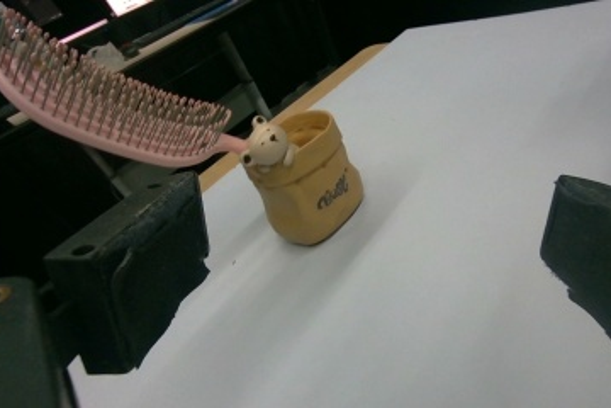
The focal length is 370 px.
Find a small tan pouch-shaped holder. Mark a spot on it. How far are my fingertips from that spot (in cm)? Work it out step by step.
Where the fingertips would meet: pixel (364, 188), depth ~ 10.8 cm
Small tan pouch-shaped holder: pixel (313, 182), depth ~ 26.7 cm
Forward = object depth - fingertip depth = 26.7 - 10.8 = 15.9 cm
Right of the fingertips ~ -3.0 cm
Down from the fingertips ~ -1.1 cm
Total distance = sqrt(forward**2 + right**2 + down**2) = sqrt(15.9**2 + (-3.0)**2 + (-1.1)**2) = 16.2 cm
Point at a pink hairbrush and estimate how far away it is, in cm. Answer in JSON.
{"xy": [97, 106], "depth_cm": 19.6}
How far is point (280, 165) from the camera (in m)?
0.252
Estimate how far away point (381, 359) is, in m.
0.203
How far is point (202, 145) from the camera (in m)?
0.235
